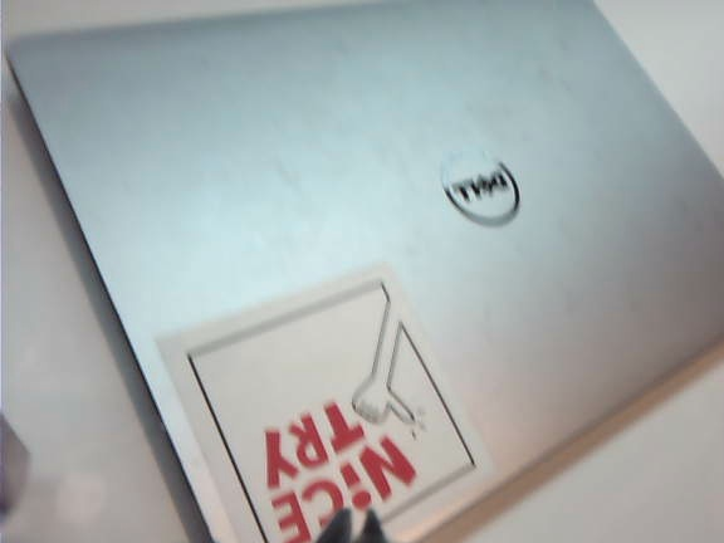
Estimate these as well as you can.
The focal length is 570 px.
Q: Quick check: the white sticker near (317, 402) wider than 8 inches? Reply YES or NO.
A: NO.
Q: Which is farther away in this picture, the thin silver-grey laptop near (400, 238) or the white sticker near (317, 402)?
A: The thin silver-grey laptop.
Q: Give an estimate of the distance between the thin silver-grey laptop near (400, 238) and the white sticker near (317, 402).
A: 0.079 metres.
